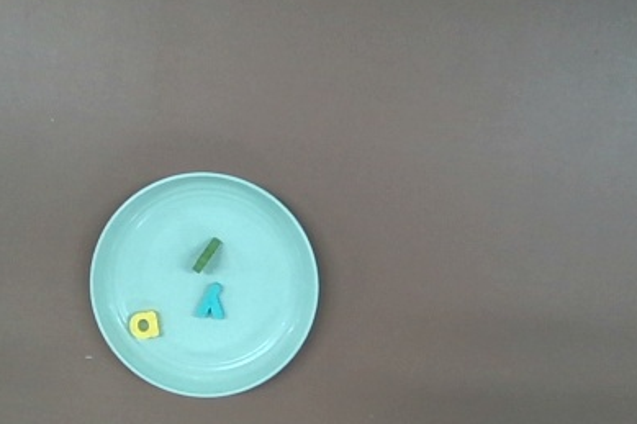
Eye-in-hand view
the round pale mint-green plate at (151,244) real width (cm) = 19.8
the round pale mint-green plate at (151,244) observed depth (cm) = 56.4
